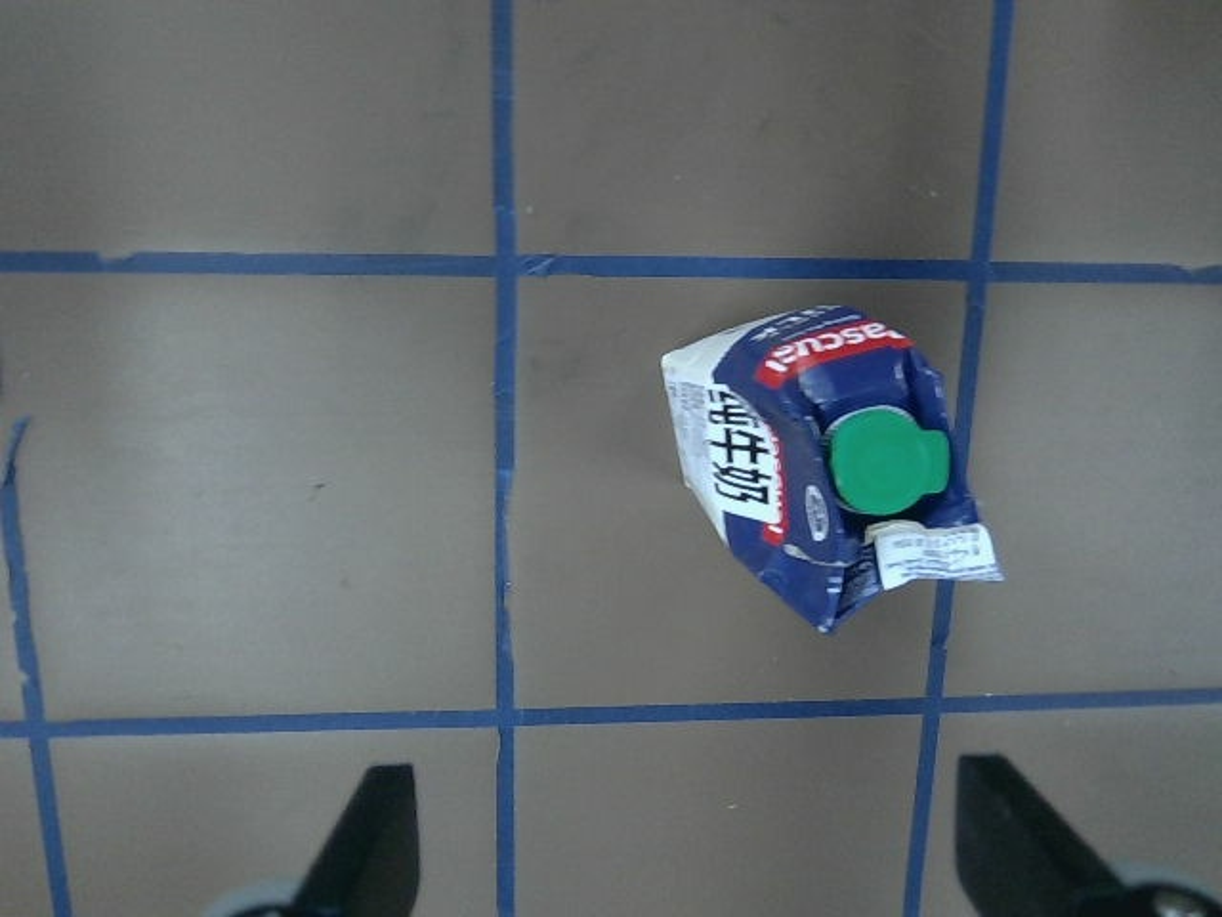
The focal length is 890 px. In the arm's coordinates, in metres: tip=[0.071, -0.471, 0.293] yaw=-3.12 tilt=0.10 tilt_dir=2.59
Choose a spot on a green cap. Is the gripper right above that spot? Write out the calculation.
Green cap: at (888, 463)
Spot straight below the gripper: (596, 487)
Error right in the image ≈ 0.078 m
Error up in the image ≈ 0.039 m
Image right, in the arm's axes = (cos(yaw), sin(yaw)) = (cos(-3.12), sin(-3.12)) = (-1.000, -0.022)
Image up, in the arm's axes = (-sin(yaw), cos(yaw)) = (0.022, -1.000)
Move = error right × image right + error up × image up = 0.078 × (-1.000, -0.022) + 0.039 × (0.022, -1.000) = (-0.077, -0.041) m
Goal = tip + move = (0.071, -0.471) + (-0.077, -0.041) = (-0.006, -0.512) m
Distance to move = √((-0.077)² + (-0.041)²) = 0.087 m
Lined up (within 0.02 m)? 0.087 ≥ 0.02, so no
